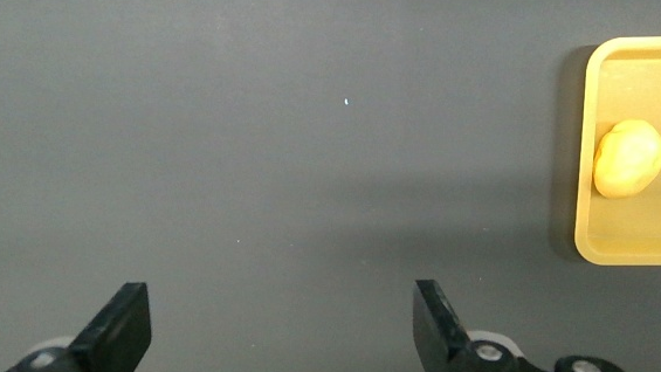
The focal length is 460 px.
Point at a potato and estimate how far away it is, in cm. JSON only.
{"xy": [629, 158], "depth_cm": 49.0}
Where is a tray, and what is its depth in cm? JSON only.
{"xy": [587, 158], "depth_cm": 51.5}
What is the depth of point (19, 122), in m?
0.56
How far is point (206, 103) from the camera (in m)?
0.55
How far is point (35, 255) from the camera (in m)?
0.59
